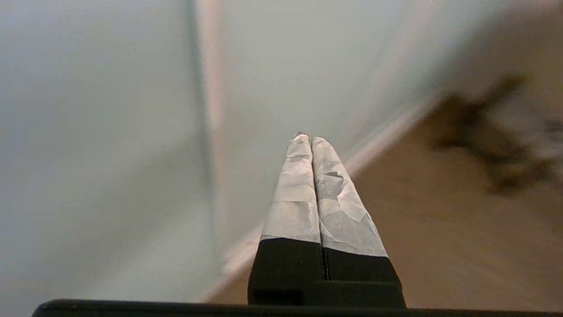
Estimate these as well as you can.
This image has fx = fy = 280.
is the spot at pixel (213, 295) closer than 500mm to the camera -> No.
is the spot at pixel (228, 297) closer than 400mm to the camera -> No.
